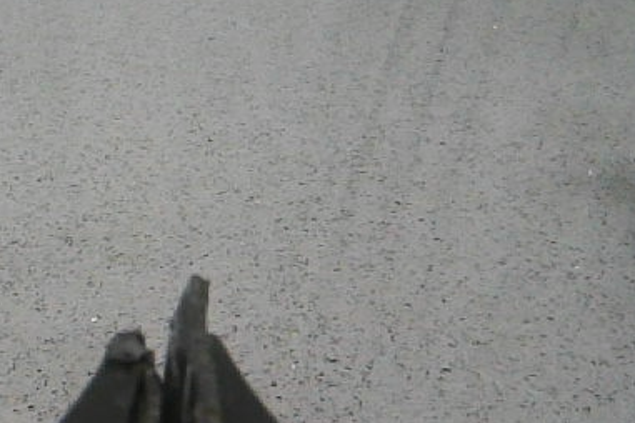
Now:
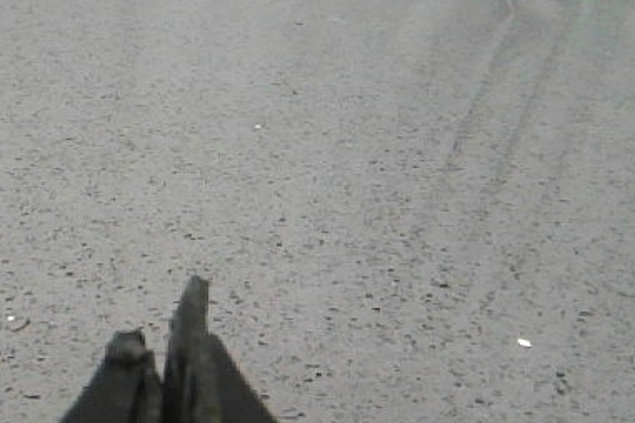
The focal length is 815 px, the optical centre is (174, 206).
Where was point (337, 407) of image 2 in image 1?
out of view
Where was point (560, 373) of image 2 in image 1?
out of view
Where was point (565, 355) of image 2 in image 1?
[423, 418]
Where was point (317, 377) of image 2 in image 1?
out of view
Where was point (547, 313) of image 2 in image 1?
[413, 374]
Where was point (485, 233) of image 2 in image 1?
[369, 290]
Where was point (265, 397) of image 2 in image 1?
out of view
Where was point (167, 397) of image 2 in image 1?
on the gripper
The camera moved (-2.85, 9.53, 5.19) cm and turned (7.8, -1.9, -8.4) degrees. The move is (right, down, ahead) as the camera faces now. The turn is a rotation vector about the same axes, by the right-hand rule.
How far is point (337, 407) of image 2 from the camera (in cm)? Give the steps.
Match in image 1: out of view, so can't triangulate
Depth by eye ≈ 22.4 cm
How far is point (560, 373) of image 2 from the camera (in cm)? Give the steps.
Match in image 1: out of view, so can't triangulate
Depth by eye ≈ 24.6 cm
